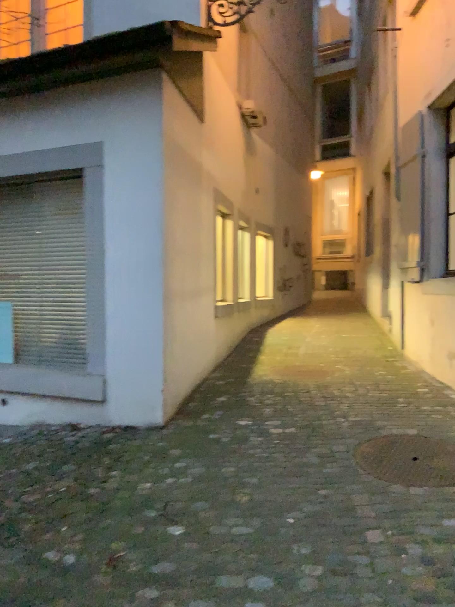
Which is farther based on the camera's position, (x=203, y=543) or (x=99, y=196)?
(x=99, y=196)

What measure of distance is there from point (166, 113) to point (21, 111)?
1.23m

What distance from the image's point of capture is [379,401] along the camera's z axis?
4219mm

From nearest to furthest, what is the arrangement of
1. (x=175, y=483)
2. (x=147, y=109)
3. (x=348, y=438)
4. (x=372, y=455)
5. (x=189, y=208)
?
(x=175, y=483)
(x=372, y=455)
(x=348, y=438)
(x=147, y=109)
(x=189, y=208)

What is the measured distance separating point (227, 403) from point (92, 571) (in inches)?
89.8

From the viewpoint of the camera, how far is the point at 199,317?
15.6 ft

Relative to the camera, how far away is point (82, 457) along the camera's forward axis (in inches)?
134

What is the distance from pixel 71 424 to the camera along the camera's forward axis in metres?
4.16

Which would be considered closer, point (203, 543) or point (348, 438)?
point (203, 543)

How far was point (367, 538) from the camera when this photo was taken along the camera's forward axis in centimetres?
234

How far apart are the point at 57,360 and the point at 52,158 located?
1799 mm

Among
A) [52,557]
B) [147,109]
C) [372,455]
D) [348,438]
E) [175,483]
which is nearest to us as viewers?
[52,557]

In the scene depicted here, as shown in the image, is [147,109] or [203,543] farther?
[147,109]

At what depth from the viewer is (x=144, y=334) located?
12.7 ft

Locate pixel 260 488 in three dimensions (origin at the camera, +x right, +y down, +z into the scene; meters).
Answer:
(0.19, 1.08, 2.83)

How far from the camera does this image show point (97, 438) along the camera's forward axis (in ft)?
12.3

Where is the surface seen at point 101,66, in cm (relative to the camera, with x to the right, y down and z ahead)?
(-95, -176, 385)

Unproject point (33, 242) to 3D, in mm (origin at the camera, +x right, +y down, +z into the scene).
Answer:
(-1748, -497, 4559)

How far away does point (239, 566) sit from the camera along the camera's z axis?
85.8 inches

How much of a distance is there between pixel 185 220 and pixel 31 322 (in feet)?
5.53

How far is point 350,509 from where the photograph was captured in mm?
2580

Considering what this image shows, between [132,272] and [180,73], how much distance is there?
190 cm

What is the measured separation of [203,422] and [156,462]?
75cm
